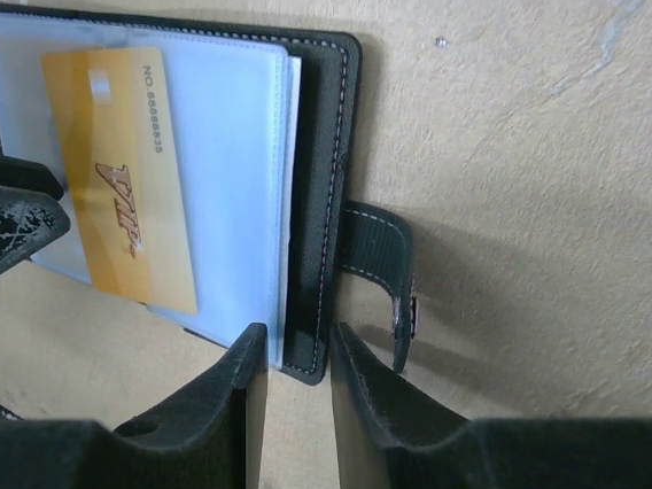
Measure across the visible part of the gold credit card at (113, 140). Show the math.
Real size ≈ 8.4 cm
Edge pixels: (100, 50), (136, 300)
Size in the image = √((136 - 100)² + (300 - 50)²) = 253 px
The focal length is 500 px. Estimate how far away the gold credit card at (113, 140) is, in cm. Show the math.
Distance = focal length · real size / size in the image = 500 · 8.4 / 253 = 16.6 cm
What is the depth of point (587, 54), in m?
0.10
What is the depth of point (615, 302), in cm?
11.4
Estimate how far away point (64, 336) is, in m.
0.24
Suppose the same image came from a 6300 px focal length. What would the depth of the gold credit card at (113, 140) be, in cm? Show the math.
Distance = focal length · real size / size in the image = 6300 · 8.4 / 253 = 209.2 cm
